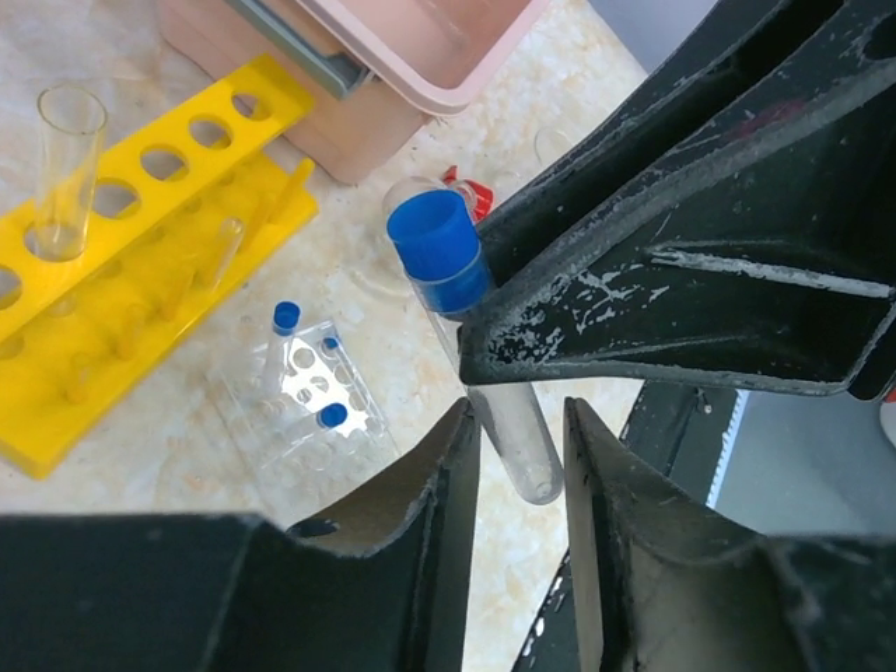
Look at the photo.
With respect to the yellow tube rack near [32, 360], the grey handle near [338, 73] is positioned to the right in the frame.
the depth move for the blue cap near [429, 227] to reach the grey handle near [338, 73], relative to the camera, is farther
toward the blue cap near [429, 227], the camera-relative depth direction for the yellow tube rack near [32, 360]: closer
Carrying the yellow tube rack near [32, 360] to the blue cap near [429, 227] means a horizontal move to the right in the frame.
